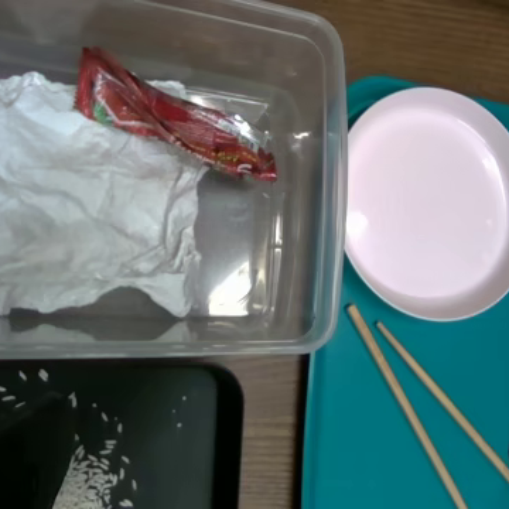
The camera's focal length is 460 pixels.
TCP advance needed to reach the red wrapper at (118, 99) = 225 mm
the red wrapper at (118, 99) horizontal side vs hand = left
